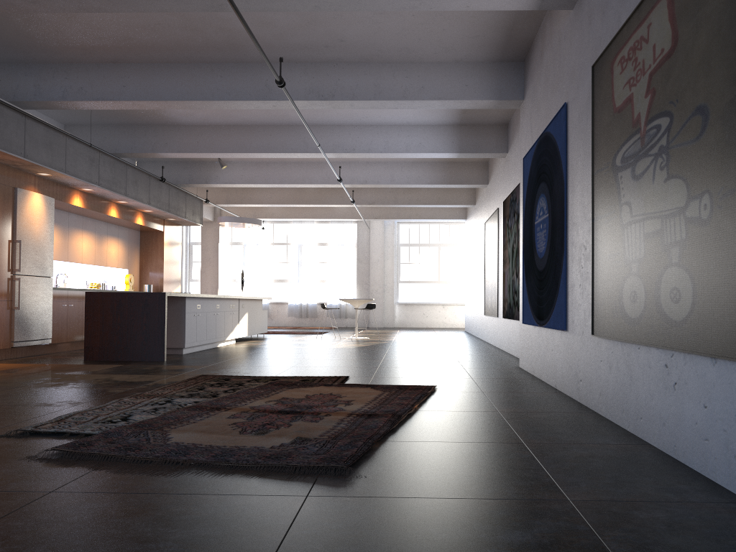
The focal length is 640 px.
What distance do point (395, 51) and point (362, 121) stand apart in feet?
10.2

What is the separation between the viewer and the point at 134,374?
7.25 meters

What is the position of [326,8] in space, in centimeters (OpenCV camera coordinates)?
(-62, -253, 573)

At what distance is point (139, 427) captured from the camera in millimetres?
3966

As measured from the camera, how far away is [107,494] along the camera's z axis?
8.87 feet

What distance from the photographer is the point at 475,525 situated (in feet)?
7.70

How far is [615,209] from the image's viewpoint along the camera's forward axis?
4.41 meters

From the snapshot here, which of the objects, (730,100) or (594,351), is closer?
(730,100)

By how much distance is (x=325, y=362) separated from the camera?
8.84 metres

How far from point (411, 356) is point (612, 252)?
5749 millimetres

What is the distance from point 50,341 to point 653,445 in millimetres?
9270

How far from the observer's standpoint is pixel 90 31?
7404 millimetres

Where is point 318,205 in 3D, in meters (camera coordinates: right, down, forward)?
(-2.09, -2.27, 17.23)

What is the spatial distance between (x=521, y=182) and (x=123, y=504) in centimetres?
681

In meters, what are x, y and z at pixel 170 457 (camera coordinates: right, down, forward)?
(-1.15, 0.86, 3.28)

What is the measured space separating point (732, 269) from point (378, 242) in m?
19.8

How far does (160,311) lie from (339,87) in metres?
3.93

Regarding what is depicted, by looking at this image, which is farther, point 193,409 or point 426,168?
point 426,168

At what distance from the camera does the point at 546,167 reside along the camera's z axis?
6732mm

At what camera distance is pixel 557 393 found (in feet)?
19.4

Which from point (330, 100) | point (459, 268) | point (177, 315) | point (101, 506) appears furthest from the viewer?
point (459, 268)

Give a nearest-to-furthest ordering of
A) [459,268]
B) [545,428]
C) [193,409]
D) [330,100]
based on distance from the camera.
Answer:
[545,428] < [193,409] < [330,100] < [459,268]
